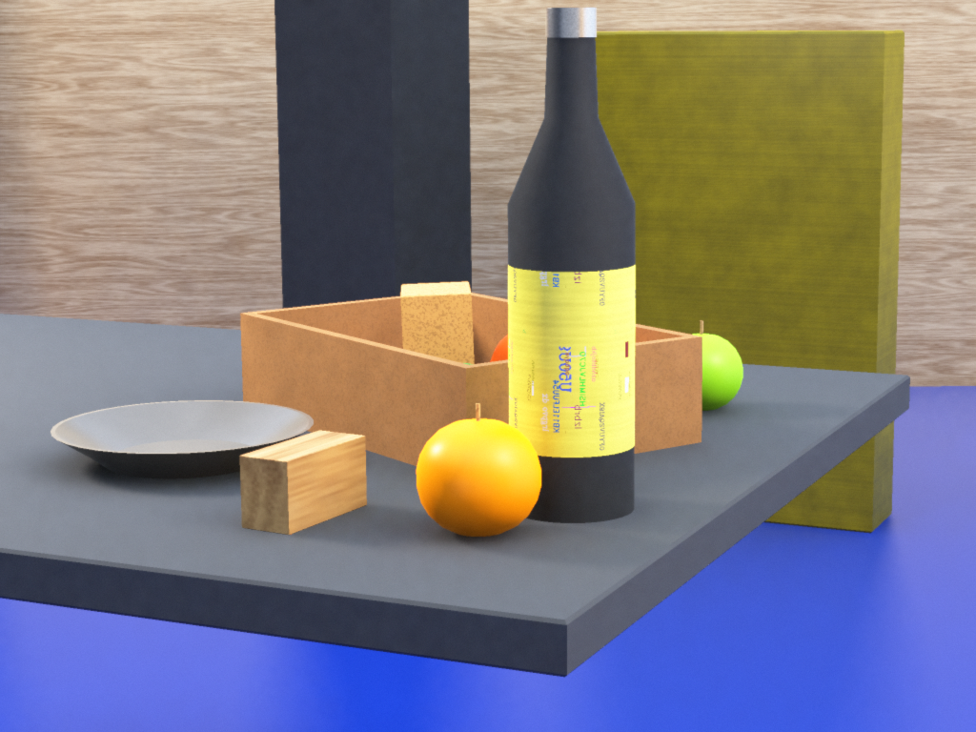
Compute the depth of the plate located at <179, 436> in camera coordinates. 1.42 meters
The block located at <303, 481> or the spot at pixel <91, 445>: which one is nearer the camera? the block located at <303, 481>
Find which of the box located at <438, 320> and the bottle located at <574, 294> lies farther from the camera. the box
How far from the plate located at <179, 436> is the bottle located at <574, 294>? 0.38 meters
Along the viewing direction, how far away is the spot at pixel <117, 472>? 1.33 meters
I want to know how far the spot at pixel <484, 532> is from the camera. 1.15 meters
